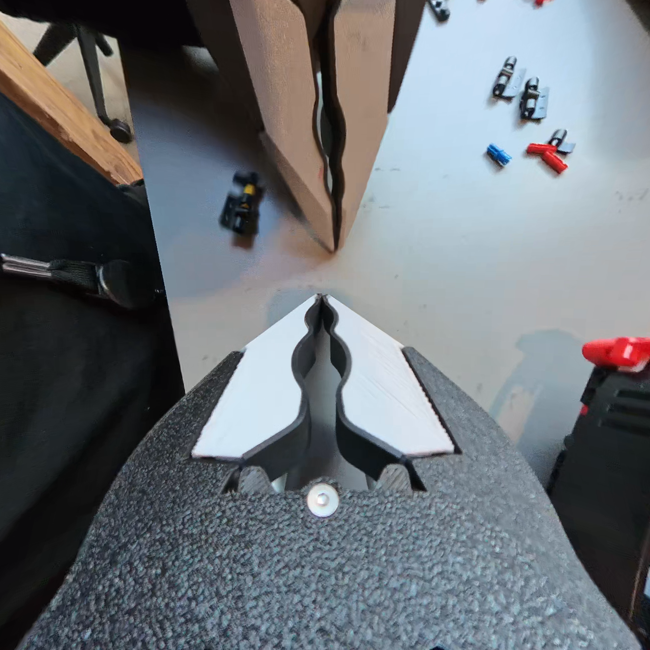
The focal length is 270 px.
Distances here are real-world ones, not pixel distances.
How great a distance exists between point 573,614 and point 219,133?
0.246m

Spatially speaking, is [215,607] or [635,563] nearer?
[215,607]

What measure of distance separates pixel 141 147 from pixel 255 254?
115mm

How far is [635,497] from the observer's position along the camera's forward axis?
75 millimetres

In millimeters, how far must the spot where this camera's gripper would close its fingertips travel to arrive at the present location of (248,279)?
47

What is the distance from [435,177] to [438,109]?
51 mm

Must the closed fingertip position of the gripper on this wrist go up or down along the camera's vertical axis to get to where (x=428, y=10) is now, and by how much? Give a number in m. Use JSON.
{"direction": "up", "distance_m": 0.212}

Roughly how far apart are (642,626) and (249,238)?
0.201 meters

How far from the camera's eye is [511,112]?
175 mm

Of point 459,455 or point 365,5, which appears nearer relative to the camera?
point 459,455

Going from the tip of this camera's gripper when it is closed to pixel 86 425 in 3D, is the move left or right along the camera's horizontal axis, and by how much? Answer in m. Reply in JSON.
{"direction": "left", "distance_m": 0.119}

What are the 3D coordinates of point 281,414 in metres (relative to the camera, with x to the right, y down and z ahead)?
(-0.011, 0.024, 0.072)

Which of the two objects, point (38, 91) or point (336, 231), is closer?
point (336, 231)

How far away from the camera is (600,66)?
178 millimetres

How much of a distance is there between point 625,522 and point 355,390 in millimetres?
81

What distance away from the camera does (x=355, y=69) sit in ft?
0.362

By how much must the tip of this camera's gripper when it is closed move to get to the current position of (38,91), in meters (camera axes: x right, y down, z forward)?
(-0.625, -0.494, 0.442)

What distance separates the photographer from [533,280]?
15.2cm

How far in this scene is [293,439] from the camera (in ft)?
0.228

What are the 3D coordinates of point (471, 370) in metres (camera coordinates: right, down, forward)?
(0.077, 0.024, 0.143)

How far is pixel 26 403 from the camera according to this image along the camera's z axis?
11.8 centimetres

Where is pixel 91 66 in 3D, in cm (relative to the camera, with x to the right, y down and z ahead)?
(-79.2, -87.6, 92.5)

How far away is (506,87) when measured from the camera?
0.575ft

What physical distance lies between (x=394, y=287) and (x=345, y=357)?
7.2 centimetres

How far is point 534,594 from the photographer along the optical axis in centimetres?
4.1

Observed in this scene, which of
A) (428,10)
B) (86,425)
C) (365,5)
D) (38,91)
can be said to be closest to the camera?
(365,5)

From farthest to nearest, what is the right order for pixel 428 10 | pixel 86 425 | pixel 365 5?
1. pixel 428 10
2. pixel 86 425
3. pixel 365 5
